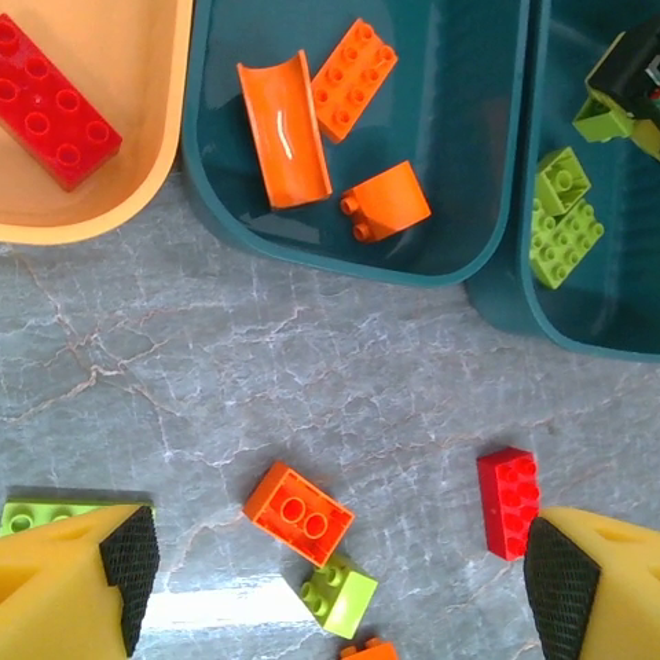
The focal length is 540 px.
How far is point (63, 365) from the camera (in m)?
0.247
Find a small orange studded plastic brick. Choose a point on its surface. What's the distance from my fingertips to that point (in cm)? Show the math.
Where the fingertips would meet: pixel (341, 531), depth ≈ 9.4 cm
Small orange studded plastic brick: pixel (355, 72), depth ≈ 29.7 cm
Forward = object depth − fingertip depth = 29.7 − 9.4 = 20.3 cm
Right of the fingertips ≈ 1.0 cm
Down from the fingertips ≈ -17.8 cm
Distance = √(forward² + right² + down²) = √(20.3² + 1.0² + (-17.8)²) = 27.0 cm
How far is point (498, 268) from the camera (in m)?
0.303
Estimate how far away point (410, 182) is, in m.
0.289
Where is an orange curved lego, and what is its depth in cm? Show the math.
Location: (278, 95)
Edges: (272, 66), (300, 204)
Size in the image = √((300 − 272)² + (204 − 66)²) = 141 px
Physical size ≈ 6.5 cm
Distance from the camera = focal length × physical size ÷ size in the image = 540 × 6.5 ÷ 141 = 24.9 cm
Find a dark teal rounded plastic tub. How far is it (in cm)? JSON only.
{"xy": [443, 113], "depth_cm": 32.8}
